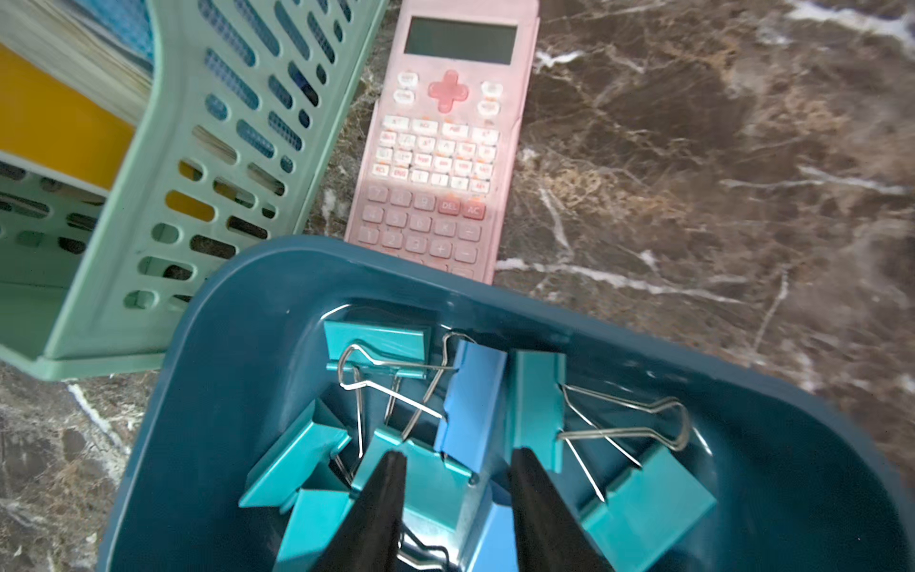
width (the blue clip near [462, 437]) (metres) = 0.024
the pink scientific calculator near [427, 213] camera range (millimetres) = 166
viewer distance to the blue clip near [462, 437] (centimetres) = 15.2
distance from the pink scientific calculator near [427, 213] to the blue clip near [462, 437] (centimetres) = 10.5
